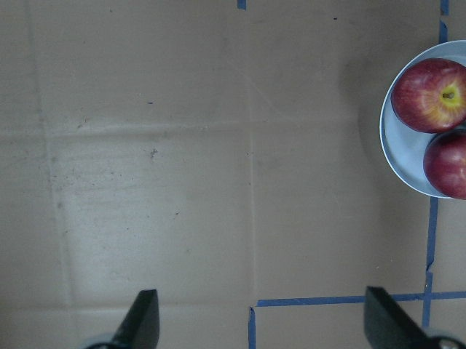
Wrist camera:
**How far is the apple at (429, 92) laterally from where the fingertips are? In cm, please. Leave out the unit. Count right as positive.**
18.5

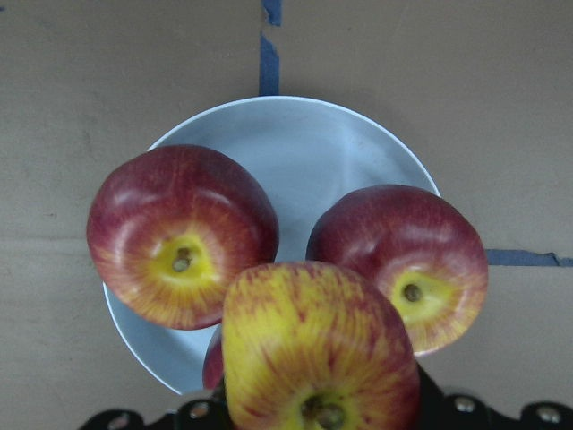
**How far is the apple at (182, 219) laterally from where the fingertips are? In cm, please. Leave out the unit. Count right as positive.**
-5.1

